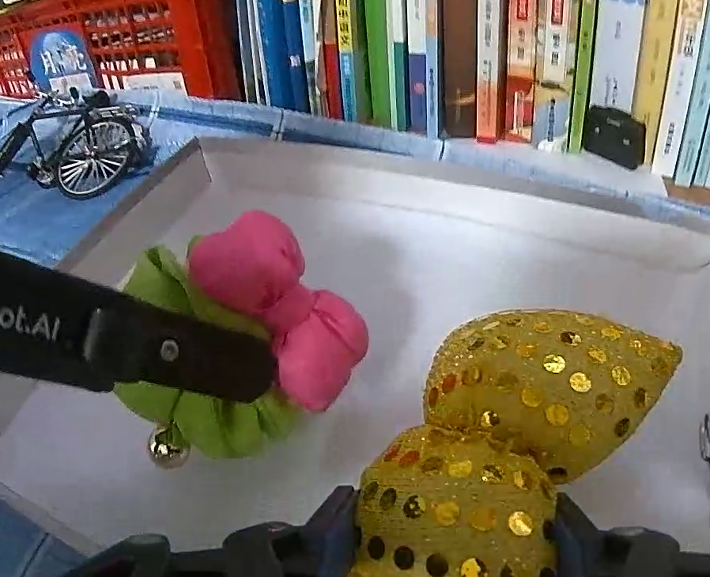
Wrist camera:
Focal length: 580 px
Is the gap between the camera and the spot at pixel 54,338 smaller than 5.8 in?
A: No
B: Yes

B

Is the gap between the camera and the spot at pixel 92,210 smaller than 30 in?
A: Yes
B: No

A

Is the gap between the camera and the spot at pixel 241,294 smaller than 3.4 in?
A: No
B: Yes

A

Is the gap between the camera and the spot at pixel 516,494 smaller than 7 in?
A: Yes
B: No

A

Is the gap between the camera and the spot at pixel 84,84 smaller than 9 in?
A: No
B: Yes

A

Is the gap between the camera and the spot at pixel 582,194 smaller than 20 in?
A: No
B: Yes

B

the depth at the spot at pixel 547,323?
A: 5.9 in
B: 2.8 in

A

What's the spatial distance between the spot at pixel 516,494 and the spot at pixel 547,323?
A: 3.0 in
B: 2.0 in

B

